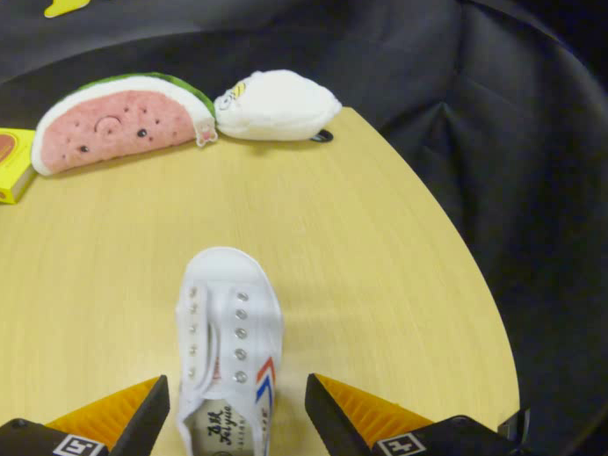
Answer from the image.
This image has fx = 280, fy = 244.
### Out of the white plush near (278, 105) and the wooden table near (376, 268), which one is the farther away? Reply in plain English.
That's the white plush.

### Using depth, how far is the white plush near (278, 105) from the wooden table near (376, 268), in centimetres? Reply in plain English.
Approximately 28.0 cm.

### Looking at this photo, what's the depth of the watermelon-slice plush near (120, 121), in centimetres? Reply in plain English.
It's roughly 30.5 cm from the lens.

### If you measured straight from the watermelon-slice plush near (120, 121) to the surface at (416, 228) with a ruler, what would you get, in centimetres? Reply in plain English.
It's about 43.4 cm.

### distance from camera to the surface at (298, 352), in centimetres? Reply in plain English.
The surface at (298, 352) sits about 21.2 cm away.

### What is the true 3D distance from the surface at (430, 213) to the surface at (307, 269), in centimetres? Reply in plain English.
Best guess: 23.5 cm.

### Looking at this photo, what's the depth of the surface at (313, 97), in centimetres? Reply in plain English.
Its depth is about 37.6 cm.

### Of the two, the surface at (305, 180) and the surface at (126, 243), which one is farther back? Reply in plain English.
Probably the surface at (305, 180).

